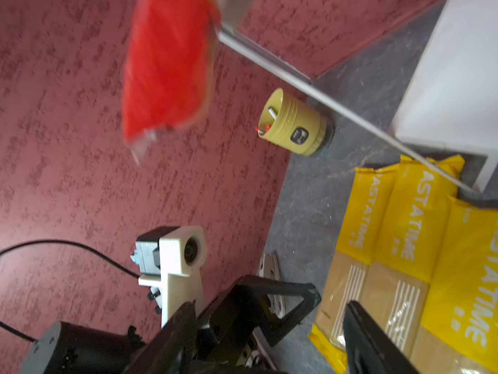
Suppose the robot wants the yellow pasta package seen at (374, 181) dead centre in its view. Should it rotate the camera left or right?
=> Right
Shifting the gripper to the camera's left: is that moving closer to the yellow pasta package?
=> No
